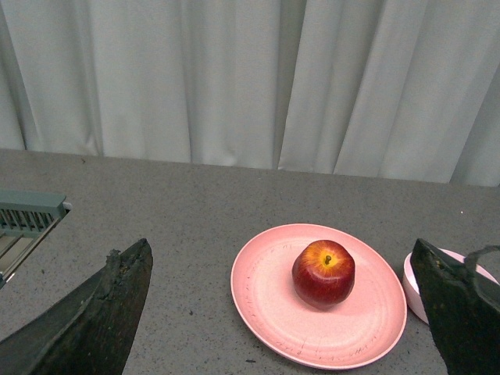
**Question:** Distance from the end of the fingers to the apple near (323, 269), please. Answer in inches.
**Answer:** 11 in.

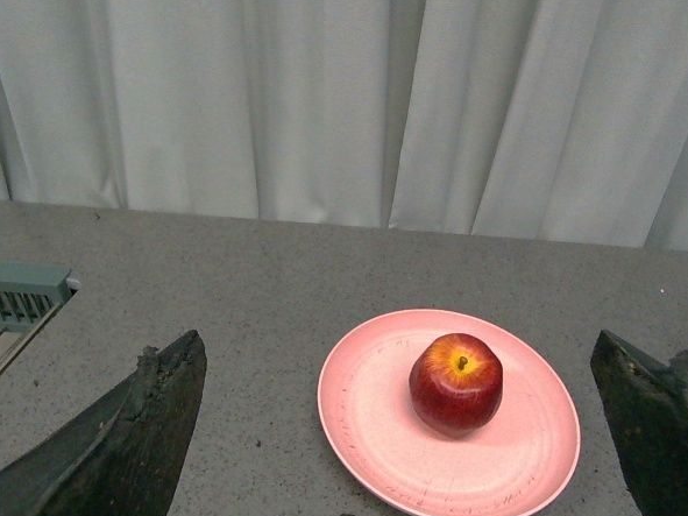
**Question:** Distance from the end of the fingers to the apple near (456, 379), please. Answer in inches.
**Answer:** 11 in.

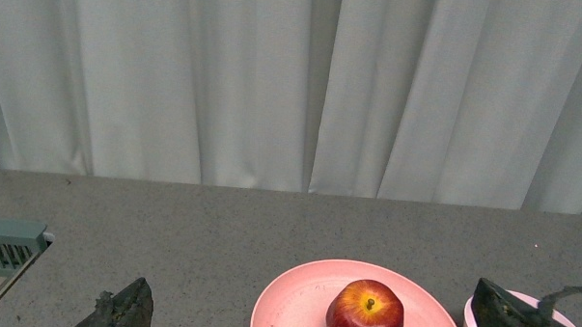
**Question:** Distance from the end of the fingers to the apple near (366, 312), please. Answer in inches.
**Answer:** 12 in.

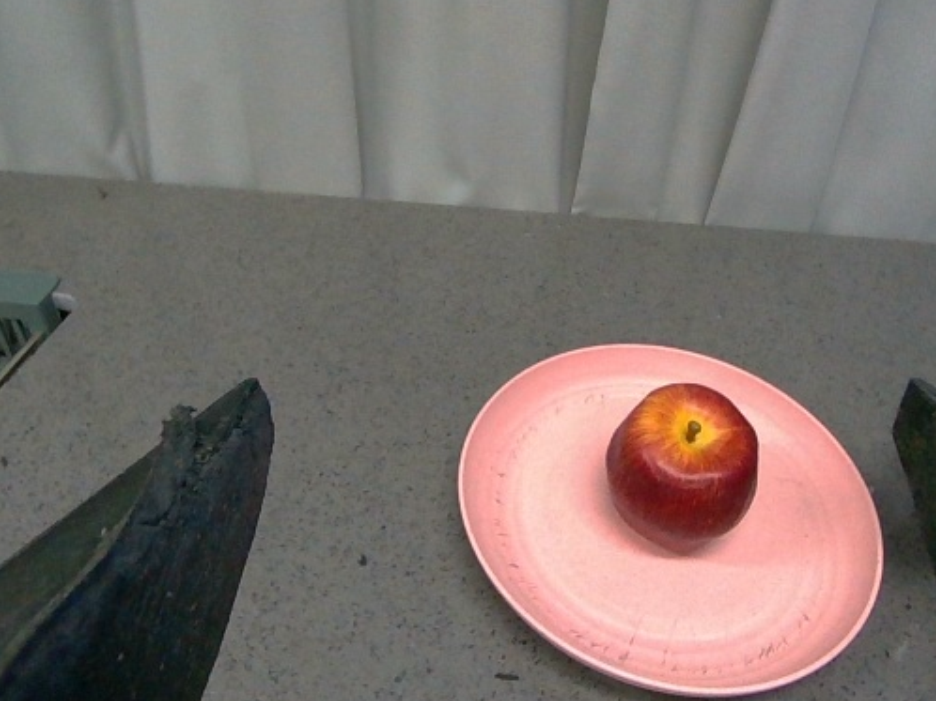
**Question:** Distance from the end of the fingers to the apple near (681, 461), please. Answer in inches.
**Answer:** 11 in.

